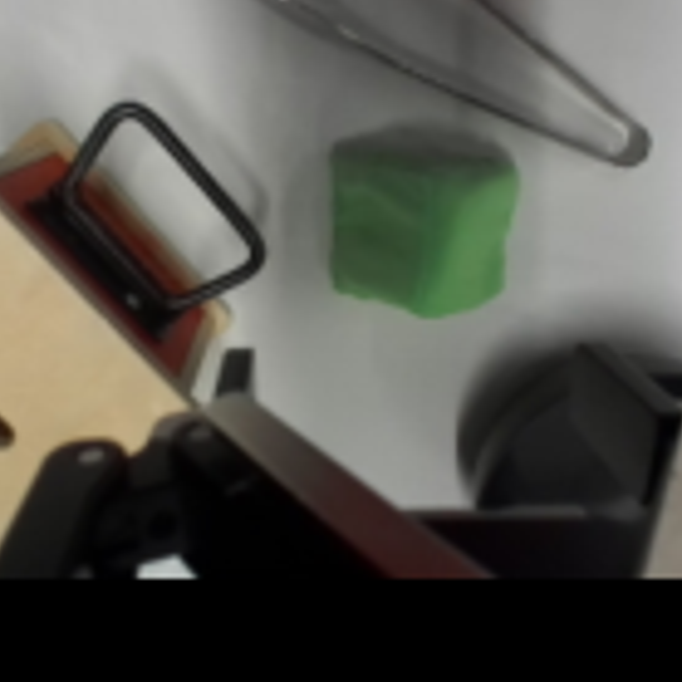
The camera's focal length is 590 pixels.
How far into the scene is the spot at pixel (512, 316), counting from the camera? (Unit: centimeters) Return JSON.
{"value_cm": 35.9}
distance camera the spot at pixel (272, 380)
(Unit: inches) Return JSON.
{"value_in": 14.5}
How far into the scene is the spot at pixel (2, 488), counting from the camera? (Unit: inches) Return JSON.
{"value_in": 10.4}
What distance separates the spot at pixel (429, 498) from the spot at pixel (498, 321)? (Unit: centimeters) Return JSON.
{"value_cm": 13.2}
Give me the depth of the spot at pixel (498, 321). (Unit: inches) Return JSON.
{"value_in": 14.1}
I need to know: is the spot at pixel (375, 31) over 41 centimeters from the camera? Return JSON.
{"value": false}
